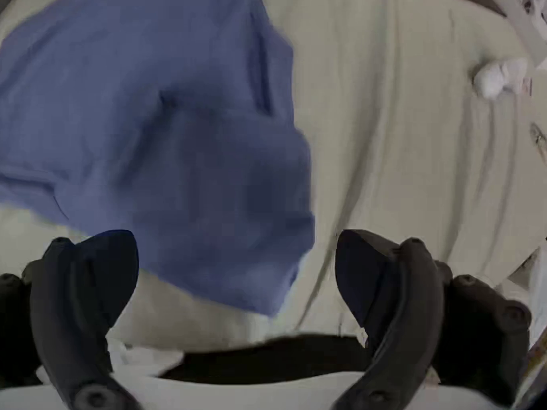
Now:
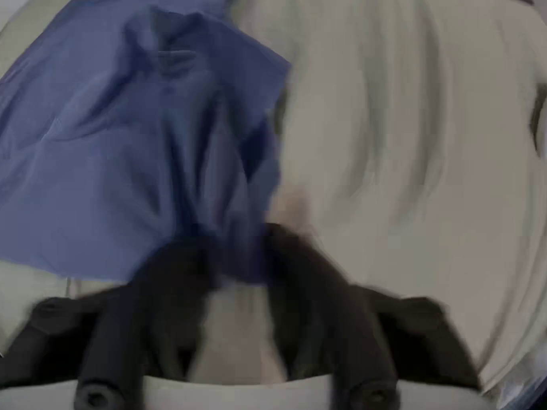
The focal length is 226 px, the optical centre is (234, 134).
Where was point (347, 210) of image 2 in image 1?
[308, 73]
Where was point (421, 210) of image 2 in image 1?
[359, 83]
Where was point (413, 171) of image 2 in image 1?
[353, 62]
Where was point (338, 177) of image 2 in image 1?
[303, 57]
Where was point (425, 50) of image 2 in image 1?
[373, 8]
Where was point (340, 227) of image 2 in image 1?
[304, 81]
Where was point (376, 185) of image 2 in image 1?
[327, 64]
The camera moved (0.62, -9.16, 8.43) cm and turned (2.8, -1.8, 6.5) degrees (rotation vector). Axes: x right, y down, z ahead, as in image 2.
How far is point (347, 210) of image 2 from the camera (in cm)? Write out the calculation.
Match in image 1: (308, 73)
Lens distortion: too large to triangulate
Depth ≈ 10.5 cm
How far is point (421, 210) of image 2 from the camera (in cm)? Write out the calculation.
Match in image 1: (359, 83)
Lens distortion: too large to triangulate
Depth ≈ 9.3 cm
